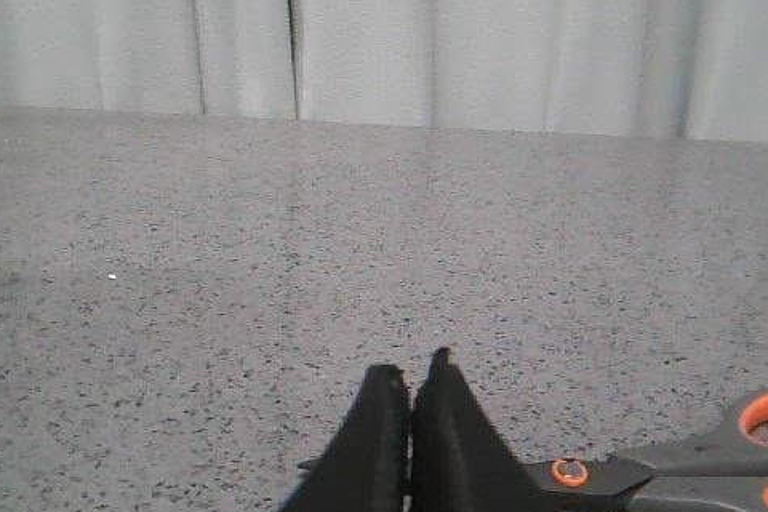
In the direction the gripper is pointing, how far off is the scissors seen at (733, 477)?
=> 10 centimeters
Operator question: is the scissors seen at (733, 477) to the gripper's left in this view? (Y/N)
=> N
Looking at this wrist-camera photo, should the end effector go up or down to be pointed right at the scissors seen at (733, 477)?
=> down
